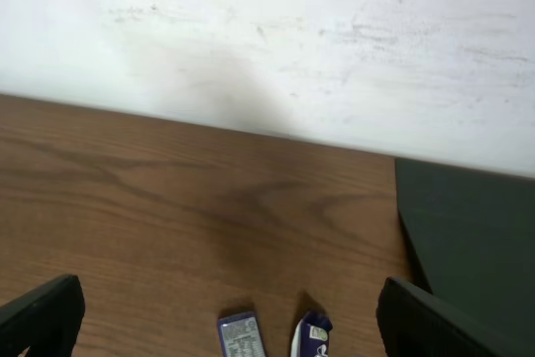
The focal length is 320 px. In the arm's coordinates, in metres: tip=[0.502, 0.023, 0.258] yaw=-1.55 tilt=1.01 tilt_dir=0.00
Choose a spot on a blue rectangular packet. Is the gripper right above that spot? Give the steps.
Blue rectangular packet: pixel (310, 341)
Where the gripper would land: (219, 350)
Offset right in the image ≈ 0.085 m
Offset up in the image ≈ 0.006 m
Image right, in the arm's axes = (cos(yaw), sin(yaw)) = (cos(-1.55), sin(-1.55)) = (0.021, -1.000)
Image up, in the arm's axes = (-sin(yaw), cos(yaw)) = (1.000, 0.021)
Move = offset right × image right + offset up × image up = 0.085 × (0.021, -1.000) + 0.006 × (1.000, 0.021) = (0.008, -0.085) m
New position = tip + move = (0.502, 0.023) + (0.008, -0.085) = (0.510, -0.062) m
Length of the move = √(0.008² + (-0.085)²) = 0.085 m
Lined up (within 0.02 m)? 0.085 ≥ 0.02, so no
